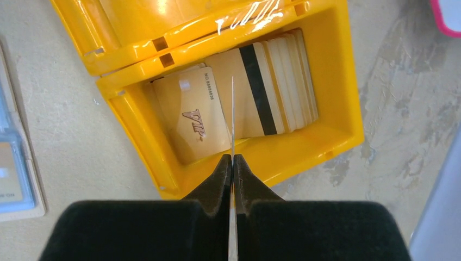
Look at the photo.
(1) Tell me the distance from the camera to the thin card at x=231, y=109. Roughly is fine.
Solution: 0.22 m
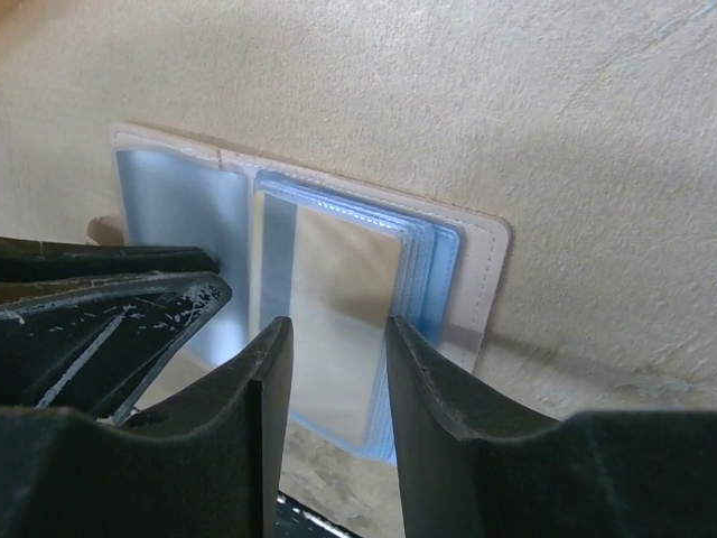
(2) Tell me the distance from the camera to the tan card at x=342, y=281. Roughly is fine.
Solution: 0.17 m
